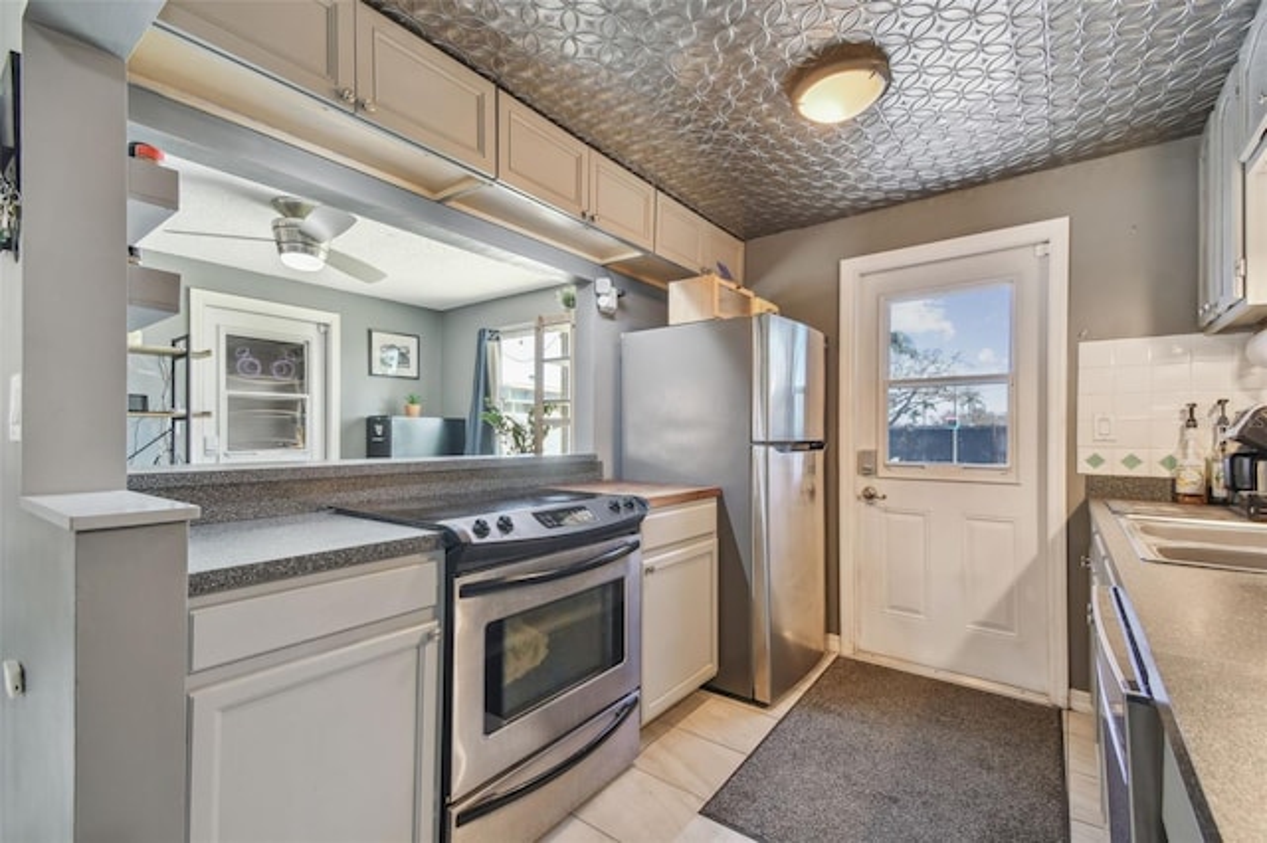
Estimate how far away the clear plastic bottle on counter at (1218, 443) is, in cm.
207.6
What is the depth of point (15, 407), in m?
1.152
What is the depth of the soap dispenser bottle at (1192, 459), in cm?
211.9
